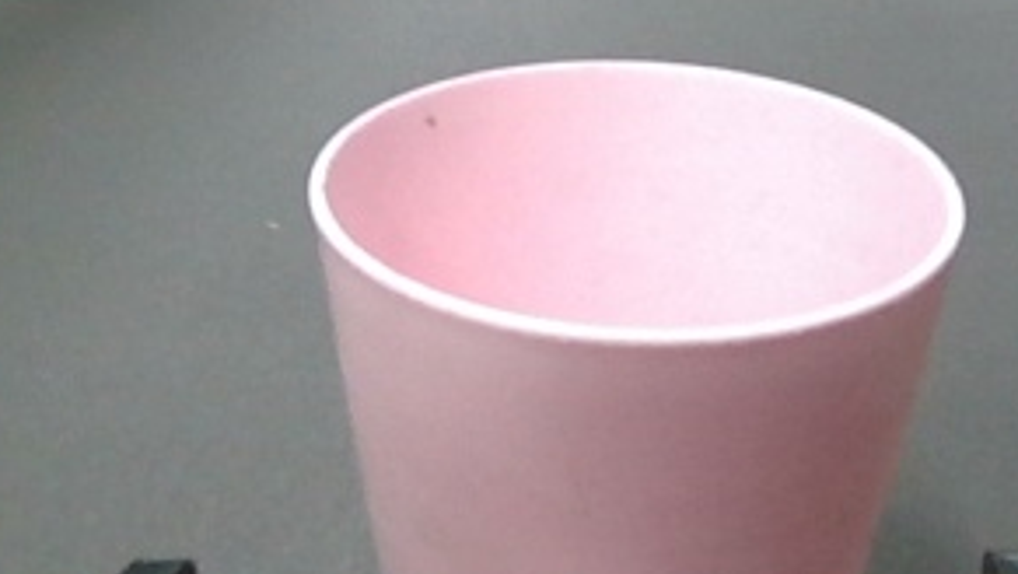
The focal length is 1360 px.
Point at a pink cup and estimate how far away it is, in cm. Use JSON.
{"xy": [631, 295], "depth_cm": 19.3}
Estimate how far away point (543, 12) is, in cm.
48.0
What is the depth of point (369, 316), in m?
0.138
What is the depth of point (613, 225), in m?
0.191
